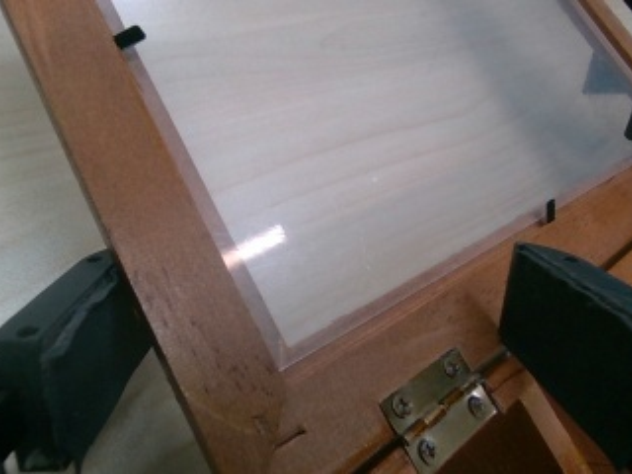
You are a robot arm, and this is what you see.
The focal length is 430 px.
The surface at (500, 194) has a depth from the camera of 21.1 centimetres.
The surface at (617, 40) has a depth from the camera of 22.5 centimetres.
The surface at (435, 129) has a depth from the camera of 21.0 centimetres.
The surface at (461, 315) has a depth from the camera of 9.3 centimetres.
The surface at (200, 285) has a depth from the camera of 7.2 centimetres.
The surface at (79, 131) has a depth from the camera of 7.4 centimetres.
